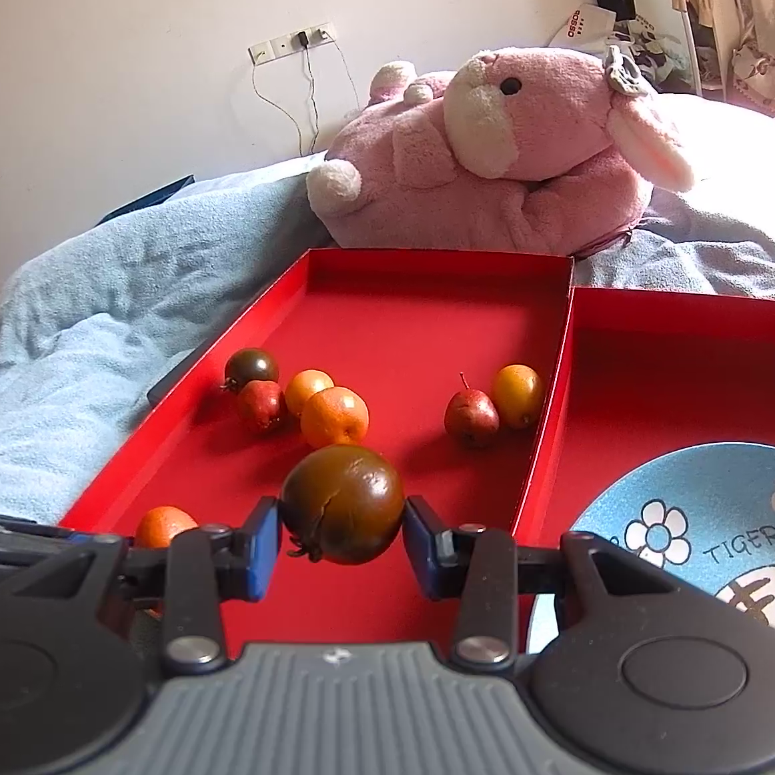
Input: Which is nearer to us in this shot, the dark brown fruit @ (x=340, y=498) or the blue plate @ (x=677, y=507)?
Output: dark brown fruit
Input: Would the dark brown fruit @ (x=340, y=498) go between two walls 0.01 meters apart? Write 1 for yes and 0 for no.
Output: 0
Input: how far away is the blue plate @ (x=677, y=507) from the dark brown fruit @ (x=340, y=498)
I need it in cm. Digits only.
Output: 19.6
